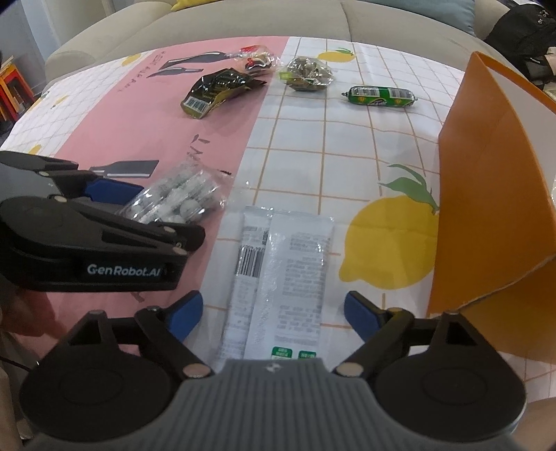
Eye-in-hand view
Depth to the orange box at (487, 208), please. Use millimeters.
About 107 millimeters

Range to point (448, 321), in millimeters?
About 75 millimeters

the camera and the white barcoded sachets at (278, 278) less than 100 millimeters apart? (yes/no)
No

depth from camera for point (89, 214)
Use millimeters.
About 100 millimeters

